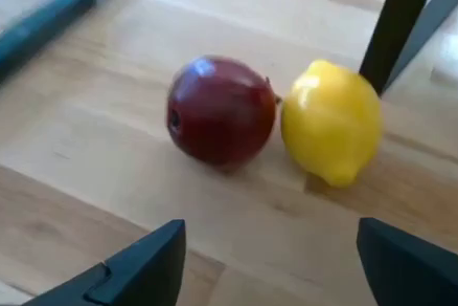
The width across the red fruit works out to 5 centimeters.
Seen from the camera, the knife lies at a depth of 19 centimeters.
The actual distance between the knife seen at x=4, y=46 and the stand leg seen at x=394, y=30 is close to 20 centimeters.
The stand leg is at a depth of 15 centimeters.
